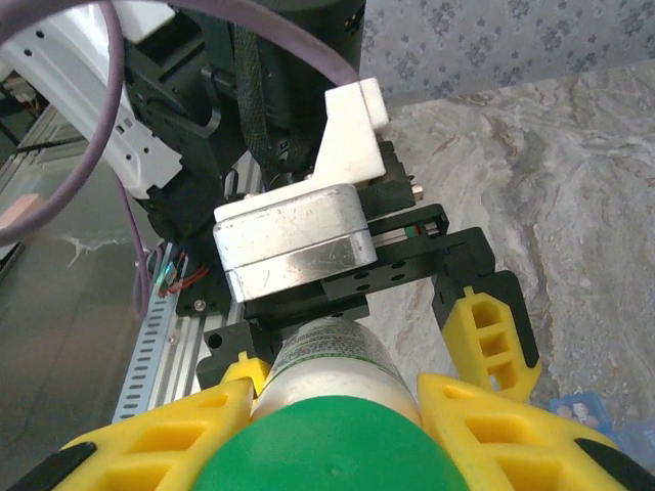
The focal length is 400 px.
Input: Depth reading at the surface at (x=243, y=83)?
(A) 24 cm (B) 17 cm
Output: B
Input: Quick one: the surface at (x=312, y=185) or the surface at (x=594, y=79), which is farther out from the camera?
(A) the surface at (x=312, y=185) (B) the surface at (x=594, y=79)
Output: B
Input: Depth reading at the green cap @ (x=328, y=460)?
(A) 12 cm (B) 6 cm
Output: B
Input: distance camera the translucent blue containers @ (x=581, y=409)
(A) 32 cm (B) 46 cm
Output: A
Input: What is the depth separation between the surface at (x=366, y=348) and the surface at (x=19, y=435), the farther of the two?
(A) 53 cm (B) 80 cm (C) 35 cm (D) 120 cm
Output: C
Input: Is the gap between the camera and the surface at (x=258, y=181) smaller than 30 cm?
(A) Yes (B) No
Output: B
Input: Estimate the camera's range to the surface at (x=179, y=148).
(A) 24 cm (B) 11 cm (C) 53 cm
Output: A
